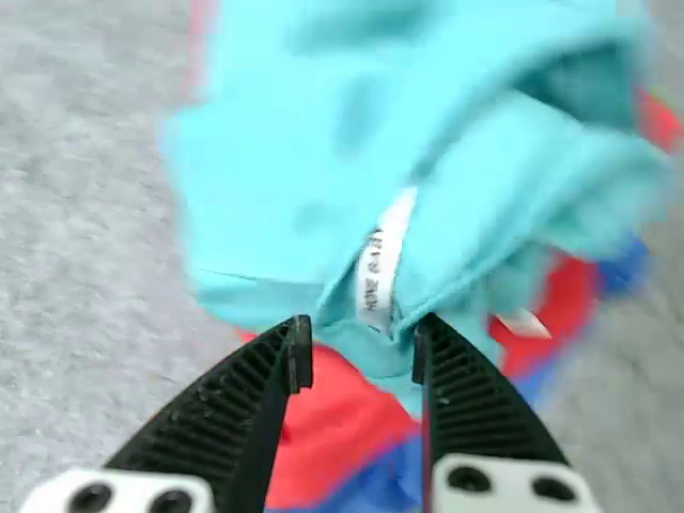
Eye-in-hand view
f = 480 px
From the camera, how far is pixel (x=138, y=482) in cm? Leave out the unit. Answer: 7.3
How far away does pixel (x=508, y=395) sit from the point where this was shot in cm? Leave out the unit. Answer: 9.5
Report the depth value at pixel (x=659, y=492). Answer in cm. Leave out the unit. Answer: 24.1
From the camera, how far is pixel (x=434, y=405) in cm? Leave out the unit. Answer: 9.4
Find the distance between pixel (x=138, y=482) and pixel (x=659, y=492). Answer in cm. Leave out the unit. Answer: 27.1
